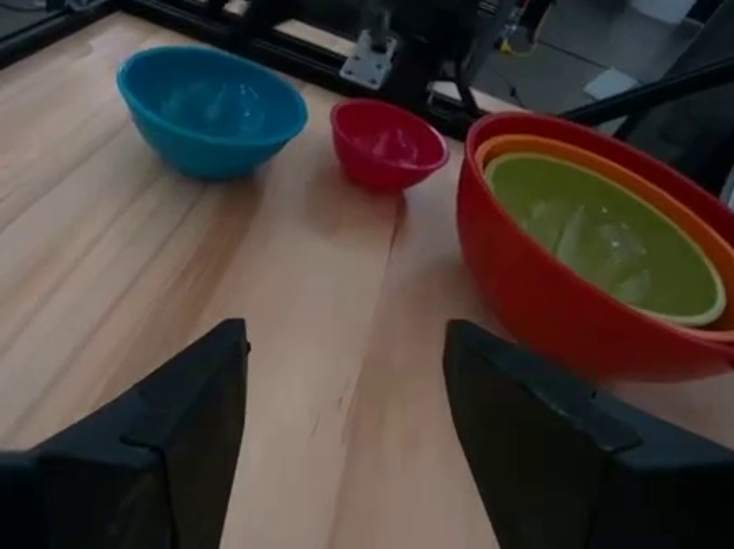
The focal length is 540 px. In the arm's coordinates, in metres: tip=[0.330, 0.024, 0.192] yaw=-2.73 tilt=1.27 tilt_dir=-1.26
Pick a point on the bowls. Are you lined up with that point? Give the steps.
Bowls: at (208, 117)
Going straight down, the gripper lands: below the picture
Error right in the picture ≈ -0.063 m
Error up in the picture ≈ 0.389 m
Picture right, in the arm's axes = (cos(yaw), sin(yaw)) = (cos(-2.73), sin(-2.73)) = (-0.916, -0.400)
Picture up, in the arm's axes = (-sin(yaw), cos(yaw)) = (0.400, -0.916)
Move = error right × picture right + error up × picture up = -0.063 × (-0.916, -0.400) + 0.389 × (0.400, -0.916) = (0.213, -0.331) m
New position = tip + move = (0.330, 0.024) + (0.213, -0.331) = (0.543, -0.307) m
Distance to move = √(0.213² + (-0.331)²) = 0.394 m
Lined up (within 0.02 m)? 0.394 ≥ 0.02, so no
